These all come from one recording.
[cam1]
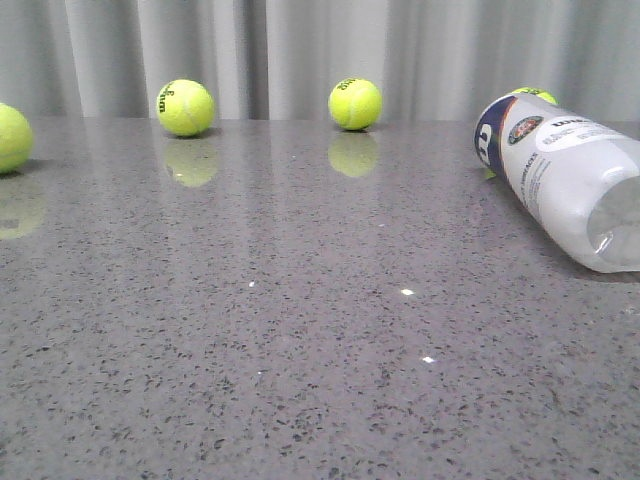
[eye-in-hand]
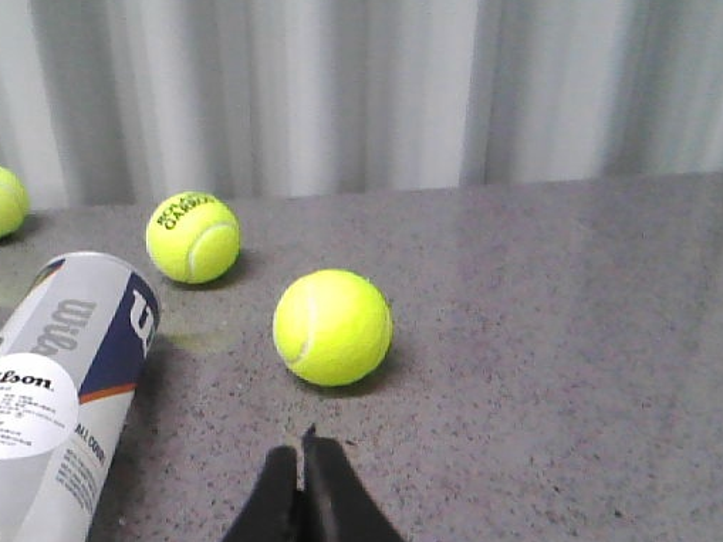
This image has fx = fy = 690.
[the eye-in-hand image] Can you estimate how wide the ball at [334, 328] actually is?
About 65 mm, judging by the image.
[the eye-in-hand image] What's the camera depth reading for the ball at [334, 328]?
Looks like 358 mm.
